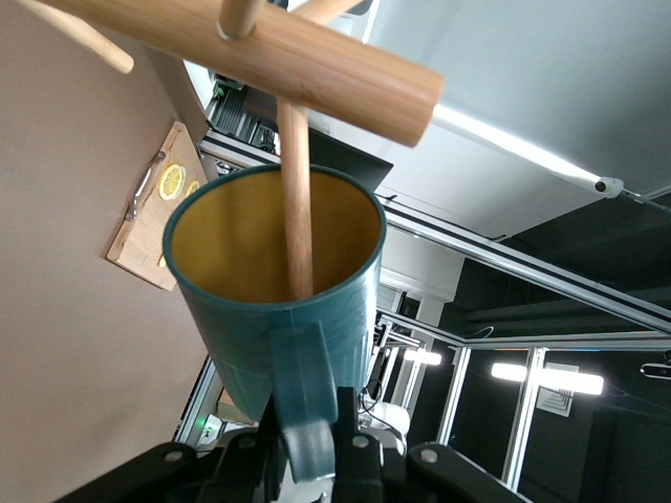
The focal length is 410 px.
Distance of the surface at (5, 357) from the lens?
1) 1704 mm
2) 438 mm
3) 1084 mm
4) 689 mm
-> 2
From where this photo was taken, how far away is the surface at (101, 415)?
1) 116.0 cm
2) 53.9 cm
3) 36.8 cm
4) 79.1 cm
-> 4
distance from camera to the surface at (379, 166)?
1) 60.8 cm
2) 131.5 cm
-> 2
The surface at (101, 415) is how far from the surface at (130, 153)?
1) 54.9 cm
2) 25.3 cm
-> 1
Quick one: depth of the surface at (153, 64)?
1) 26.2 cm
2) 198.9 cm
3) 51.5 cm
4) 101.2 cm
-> 3
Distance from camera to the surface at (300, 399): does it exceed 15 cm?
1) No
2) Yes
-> 1
